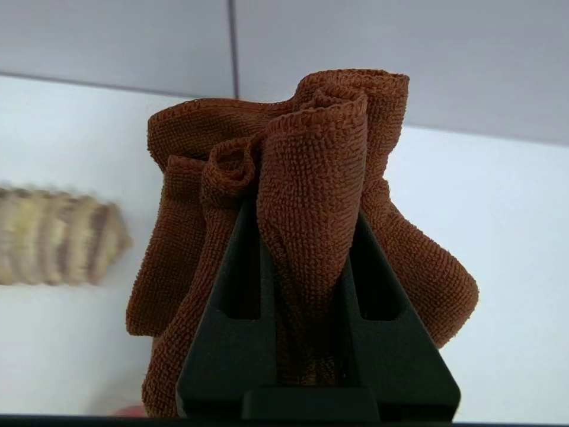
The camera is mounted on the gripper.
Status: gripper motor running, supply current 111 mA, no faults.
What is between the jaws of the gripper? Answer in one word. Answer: Cloth
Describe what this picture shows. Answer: A dark gripper is holding a bunched-up piece of brown cloth above a white surface, with a blurry cream and brown ridged object off to the left.
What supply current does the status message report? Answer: The reported supply current is 111 mA.
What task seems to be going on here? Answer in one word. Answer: Grasping
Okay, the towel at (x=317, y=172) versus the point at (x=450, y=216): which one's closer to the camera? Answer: The towel at (x=317, y=172).
